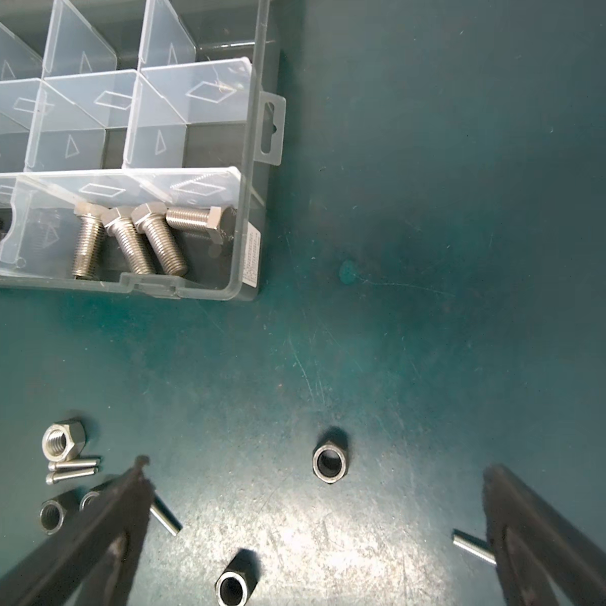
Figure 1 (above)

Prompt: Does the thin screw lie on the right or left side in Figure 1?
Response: Left

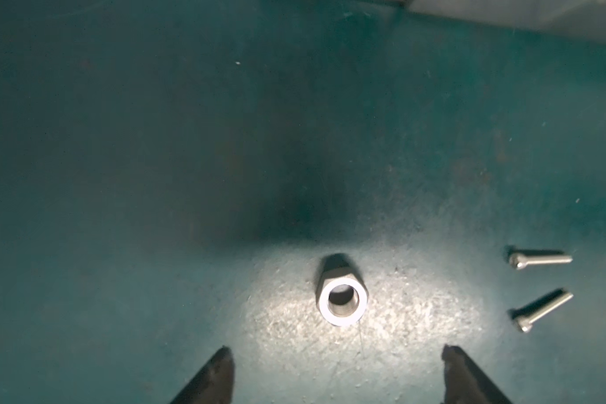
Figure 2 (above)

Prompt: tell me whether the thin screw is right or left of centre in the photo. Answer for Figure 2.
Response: Right

